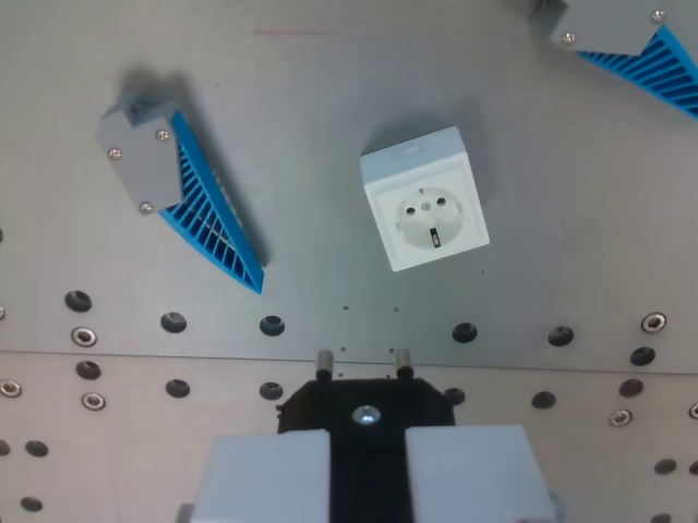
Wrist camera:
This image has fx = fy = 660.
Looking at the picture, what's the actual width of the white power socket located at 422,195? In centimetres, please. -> approx. 6 centimetres
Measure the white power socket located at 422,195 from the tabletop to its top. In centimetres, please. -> approx. 5 centimetres
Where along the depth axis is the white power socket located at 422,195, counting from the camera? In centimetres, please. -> approx. 39 centimetres
